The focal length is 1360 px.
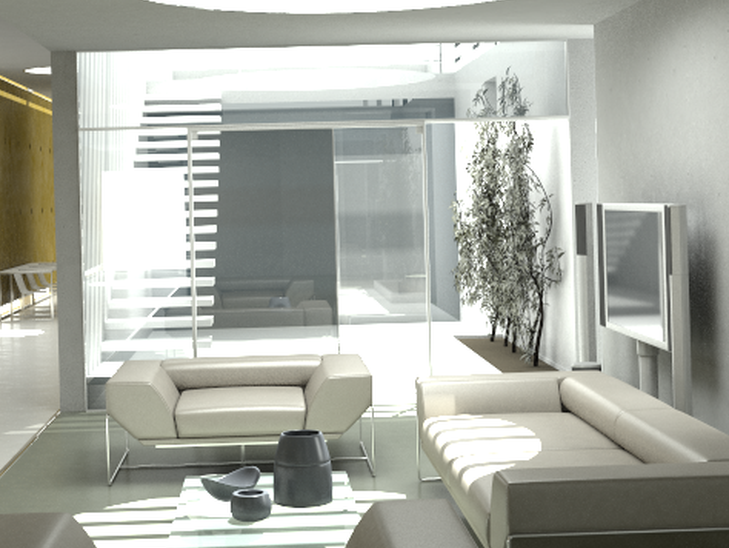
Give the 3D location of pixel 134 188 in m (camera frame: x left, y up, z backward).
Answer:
(1.73, 0.64, -10.15)

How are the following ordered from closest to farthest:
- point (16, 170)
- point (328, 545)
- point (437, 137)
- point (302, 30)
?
point (328, 545) → point (302, 30) → point (437, 137) → point (16, 170)

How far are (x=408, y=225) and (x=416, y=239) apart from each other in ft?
0.39

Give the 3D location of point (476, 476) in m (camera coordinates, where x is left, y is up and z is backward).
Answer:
(-0.45, -0.81, -5.58)

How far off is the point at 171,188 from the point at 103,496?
3.42 metres

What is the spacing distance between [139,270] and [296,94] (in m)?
1.77

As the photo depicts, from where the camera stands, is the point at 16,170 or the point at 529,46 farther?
the point at 16,170

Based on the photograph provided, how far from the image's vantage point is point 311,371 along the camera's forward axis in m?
8.29

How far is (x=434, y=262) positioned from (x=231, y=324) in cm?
658

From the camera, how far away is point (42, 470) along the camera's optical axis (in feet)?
26.3

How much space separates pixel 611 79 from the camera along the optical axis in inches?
358

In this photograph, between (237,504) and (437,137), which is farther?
(437,137)

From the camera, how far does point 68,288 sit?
10.2 meters

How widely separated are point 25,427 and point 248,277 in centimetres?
195

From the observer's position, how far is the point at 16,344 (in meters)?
15.2

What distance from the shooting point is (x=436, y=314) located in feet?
54.3

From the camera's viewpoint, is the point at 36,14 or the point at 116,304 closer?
the point at 36,14

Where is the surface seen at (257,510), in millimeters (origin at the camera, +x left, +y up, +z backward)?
(450, -986, -5766)

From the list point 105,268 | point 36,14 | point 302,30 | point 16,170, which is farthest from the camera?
point 16,170

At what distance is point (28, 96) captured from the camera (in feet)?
68.2

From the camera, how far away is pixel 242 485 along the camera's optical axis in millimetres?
6315

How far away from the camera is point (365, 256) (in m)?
10.3

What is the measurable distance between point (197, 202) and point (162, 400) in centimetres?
292
